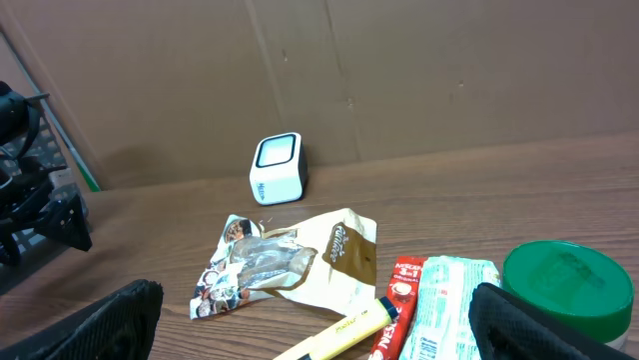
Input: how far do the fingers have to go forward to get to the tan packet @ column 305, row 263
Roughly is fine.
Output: Roughly 21 cm.
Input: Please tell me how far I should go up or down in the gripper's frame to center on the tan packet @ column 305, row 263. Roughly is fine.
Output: 16 cm down.
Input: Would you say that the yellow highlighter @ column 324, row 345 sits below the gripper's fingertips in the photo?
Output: Yes.
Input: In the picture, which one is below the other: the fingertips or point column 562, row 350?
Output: Point column 562, row 350.
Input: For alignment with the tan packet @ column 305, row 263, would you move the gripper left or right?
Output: Left.
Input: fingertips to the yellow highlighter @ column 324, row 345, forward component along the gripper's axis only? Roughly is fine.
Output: Roughly 12 cm.
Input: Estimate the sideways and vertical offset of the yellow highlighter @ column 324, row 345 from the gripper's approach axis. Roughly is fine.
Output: 1 cm to the right and 17 cm down.
